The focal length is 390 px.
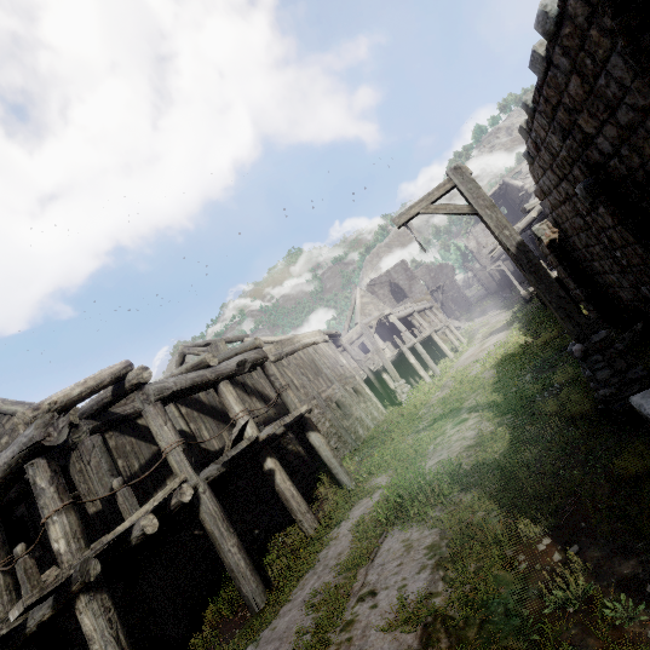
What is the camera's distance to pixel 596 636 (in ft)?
10.9

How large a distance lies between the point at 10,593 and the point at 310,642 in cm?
561

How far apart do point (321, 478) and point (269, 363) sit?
4.29m

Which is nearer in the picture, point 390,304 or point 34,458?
point 34,458

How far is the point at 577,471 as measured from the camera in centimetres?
520

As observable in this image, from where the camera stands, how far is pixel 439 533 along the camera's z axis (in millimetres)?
5699

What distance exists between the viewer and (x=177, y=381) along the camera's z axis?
30.1ft

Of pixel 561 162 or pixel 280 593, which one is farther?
pixel 561 162

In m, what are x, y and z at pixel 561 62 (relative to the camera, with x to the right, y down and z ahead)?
(3.49, -3.90, 5.63)

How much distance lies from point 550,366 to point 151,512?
34.9 ft

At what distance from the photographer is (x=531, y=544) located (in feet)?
15.6

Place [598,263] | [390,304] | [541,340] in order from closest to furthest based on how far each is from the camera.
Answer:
[598,263] → [541,340] → [390,304]

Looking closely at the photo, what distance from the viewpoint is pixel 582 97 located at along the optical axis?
582 cm

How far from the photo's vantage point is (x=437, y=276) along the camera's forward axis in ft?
227

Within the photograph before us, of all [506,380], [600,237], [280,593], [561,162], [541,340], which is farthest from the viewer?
[541,340]

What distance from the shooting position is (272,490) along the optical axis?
1232 cm

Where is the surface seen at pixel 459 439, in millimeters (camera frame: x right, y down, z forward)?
(3073, 2615, 9151)

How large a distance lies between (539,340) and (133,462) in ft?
46.2

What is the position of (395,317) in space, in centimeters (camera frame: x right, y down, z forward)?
(492, -57, 2742)

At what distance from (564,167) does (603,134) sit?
7.00ft

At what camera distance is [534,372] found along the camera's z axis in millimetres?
11046

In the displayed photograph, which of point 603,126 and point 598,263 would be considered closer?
point 603,126

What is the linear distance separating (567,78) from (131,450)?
460 inches
